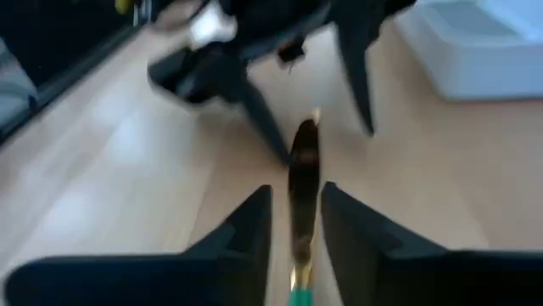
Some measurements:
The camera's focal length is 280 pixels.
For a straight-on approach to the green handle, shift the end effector 2 mm to the right and 42 mm down.
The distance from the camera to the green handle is 117 mm.
